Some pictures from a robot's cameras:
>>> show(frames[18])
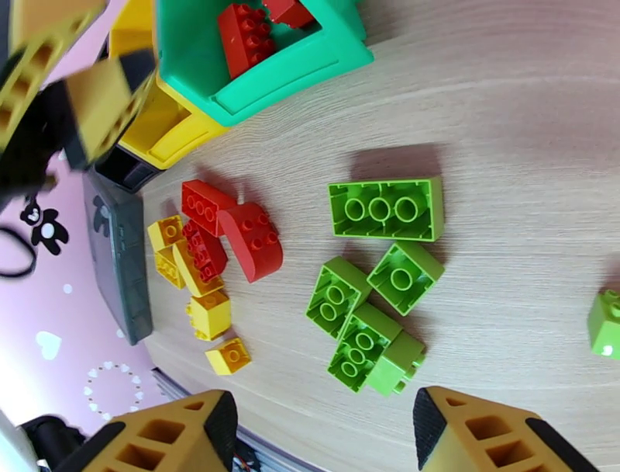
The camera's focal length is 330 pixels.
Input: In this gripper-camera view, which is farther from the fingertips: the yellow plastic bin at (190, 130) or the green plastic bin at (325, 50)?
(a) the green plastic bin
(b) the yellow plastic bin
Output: b
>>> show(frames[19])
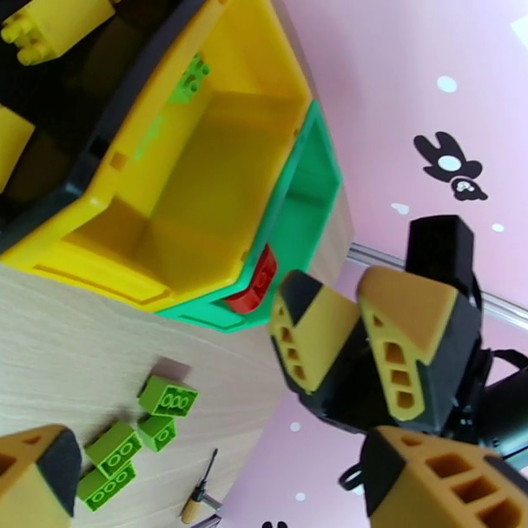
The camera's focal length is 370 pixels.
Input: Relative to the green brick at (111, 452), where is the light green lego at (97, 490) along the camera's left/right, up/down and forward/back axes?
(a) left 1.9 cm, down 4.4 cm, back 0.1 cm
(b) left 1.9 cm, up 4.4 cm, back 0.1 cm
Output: a
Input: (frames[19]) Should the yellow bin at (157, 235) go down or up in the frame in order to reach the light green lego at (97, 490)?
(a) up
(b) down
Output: b
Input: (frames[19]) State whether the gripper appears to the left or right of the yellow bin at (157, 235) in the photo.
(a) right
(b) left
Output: a
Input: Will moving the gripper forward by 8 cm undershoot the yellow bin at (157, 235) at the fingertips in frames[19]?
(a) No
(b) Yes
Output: b
